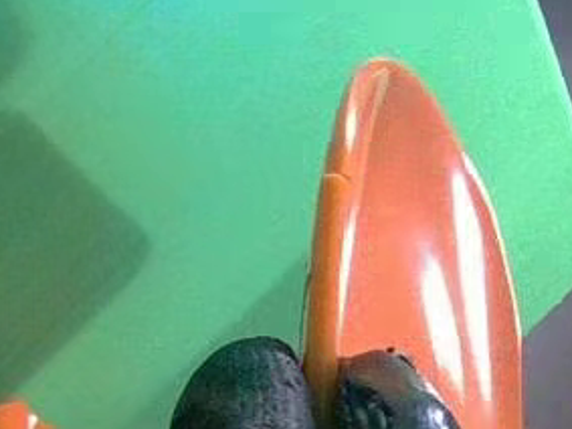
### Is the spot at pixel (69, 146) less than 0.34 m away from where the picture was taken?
no

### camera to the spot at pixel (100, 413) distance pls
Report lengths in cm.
53.1 cm from the camera.

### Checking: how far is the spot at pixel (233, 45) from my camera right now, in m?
The depth is 0.470 m.

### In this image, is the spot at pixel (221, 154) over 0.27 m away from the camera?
yes

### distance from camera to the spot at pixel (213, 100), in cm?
The depth is 47.9 cm.

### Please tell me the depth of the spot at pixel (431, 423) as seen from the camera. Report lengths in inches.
I'd say 2.9 in.

